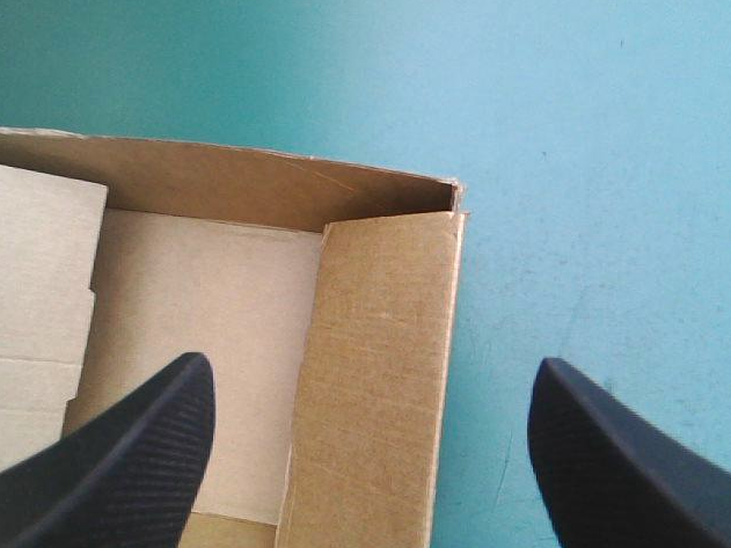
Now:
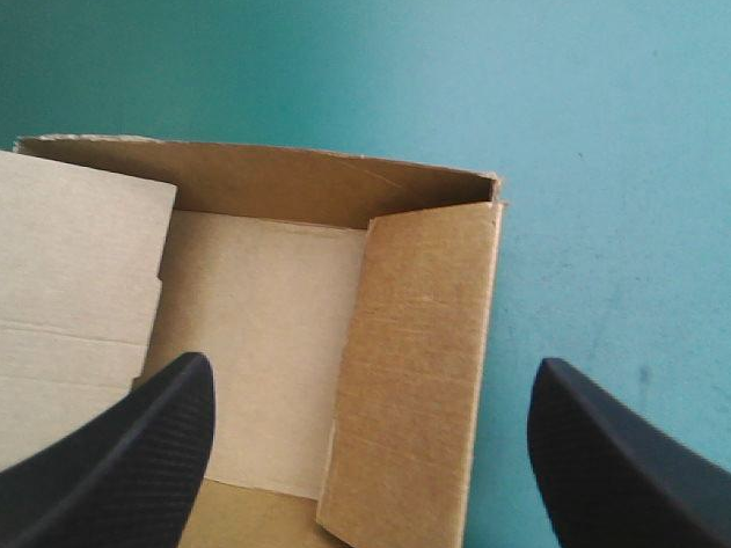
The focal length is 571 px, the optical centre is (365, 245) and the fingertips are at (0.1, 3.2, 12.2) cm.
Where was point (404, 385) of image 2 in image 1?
[364, 409]
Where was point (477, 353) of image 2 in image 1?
[439, 379]
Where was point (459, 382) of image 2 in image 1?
[420, 409]
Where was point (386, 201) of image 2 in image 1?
[341, 204]
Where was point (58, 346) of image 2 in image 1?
out of view
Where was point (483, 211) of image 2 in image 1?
[444, 221]
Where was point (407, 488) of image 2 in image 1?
[367, 521]
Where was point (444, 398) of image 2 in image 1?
[405, 426]
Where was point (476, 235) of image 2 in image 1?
[437, 248]
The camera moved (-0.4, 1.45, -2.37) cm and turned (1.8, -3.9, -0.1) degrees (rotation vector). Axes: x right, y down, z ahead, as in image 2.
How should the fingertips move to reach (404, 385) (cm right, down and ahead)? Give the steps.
Match in image 1: (364, 409)
Lens distortion: small
Without the rotation = (364, 409) rotated by (-1.8, 3.9, 0.1) degrees = (403, 429)
Shift in y = 429 - 385 = 44 px
Pixels from centre = 429 - 245 = 184 px
Depth = (focal length * move down - pixels from centre * move ahead) / shift = (571 * 1.45 - 184 * (-2.37)) / 44 = (827.95 - (-436.08)) / 44 = 1264.03 / 44 = 28.7 cm
Right of the camera = (x - centre x) * depth / focal length = (404 - 365) * 28.7 / 571 = 2.0 cm
Down from the camera = (y - centre y) * depth / focal length = (385 - 245) * 28.7 / 571 = 7.0 cm
From the fingertips = (right, down, depth) - fingertips = (2.0, 7.0, 28.7) - (0.1, 3.2, 12.2) = (1.9, 3.8, 16.5) cm
Between the fingers? no
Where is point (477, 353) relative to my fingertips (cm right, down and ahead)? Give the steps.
Match in image 1: (439, 379)
Lens distortion: small
Without the rotation = (439, 379) rotated by (-1.8, 3.9, 0.1) degrees = (479, 400)
Shift in y = 400 - 353 = 47 px
Pixels from centre = 400 - 245 = 155 px
Depth = (focal length * move down - pixels from centre * move ahead) / shift = (571 * 1.45 - 155 * (-2.37)) / 47 = (827.95 - (-367.35)) / 47 = 1195.3 / 47 = 25.4 cm
Right of the camera = (x - centre x) * depth / focal length = (477 - 365) * 25.4 / 571 = 5.0 cm
Down from the camera = (y - centre y) * depth / focal length = (353 - 245) * 25.4 / 571 = 4.8 cm
From the fingertips = (right, down, depth) - fingertips = (5.0, 4.8, 25.4) - (0.1, 3.2, 12.2) = (4.9, 1.6, 13.2) cm
Between the fingers? no
